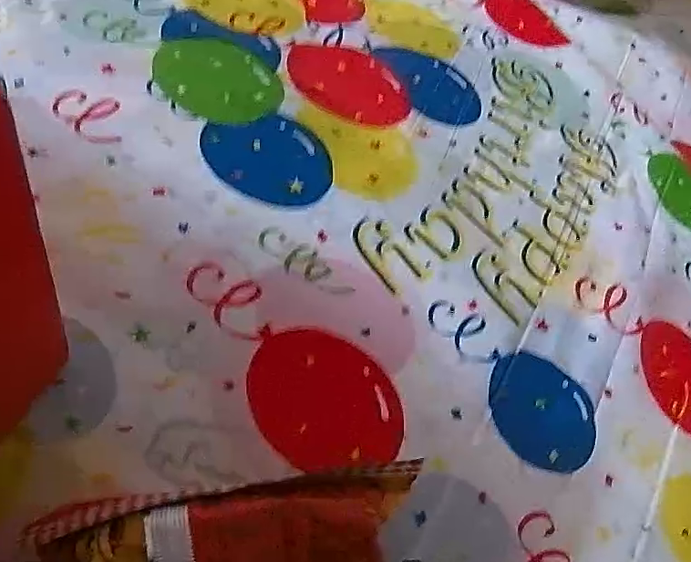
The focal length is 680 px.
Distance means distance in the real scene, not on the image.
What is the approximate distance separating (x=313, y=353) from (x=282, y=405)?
0.72 inches

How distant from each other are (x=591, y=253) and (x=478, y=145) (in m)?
0.06

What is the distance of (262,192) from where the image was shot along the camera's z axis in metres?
0.22

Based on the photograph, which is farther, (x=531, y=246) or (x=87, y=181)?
(x=531, y=246)

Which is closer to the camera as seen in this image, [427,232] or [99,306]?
[99,306]

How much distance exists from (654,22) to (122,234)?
326 mm

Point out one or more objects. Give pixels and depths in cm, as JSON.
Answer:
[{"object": "balloon tablecloth", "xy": [549, 241], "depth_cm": 23.9}]

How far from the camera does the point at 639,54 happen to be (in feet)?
1.07

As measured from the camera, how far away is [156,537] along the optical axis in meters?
0.12

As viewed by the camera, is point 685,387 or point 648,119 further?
point 648,119

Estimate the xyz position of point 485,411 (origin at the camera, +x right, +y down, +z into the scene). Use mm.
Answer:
(42, 37, 198)

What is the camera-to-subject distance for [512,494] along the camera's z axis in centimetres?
18.7

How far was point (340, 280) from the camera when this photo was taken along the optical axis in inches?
8.13

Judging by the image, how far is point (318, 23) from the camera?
0.876 feet

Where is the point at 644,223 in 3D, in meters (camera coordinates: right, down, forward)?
(0.122, -0.028, 0.260)

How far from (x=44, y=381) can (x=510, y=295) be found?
0.15 meters

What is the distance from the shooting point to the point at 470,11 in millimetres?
299

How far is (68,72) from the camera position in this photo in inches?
8.76
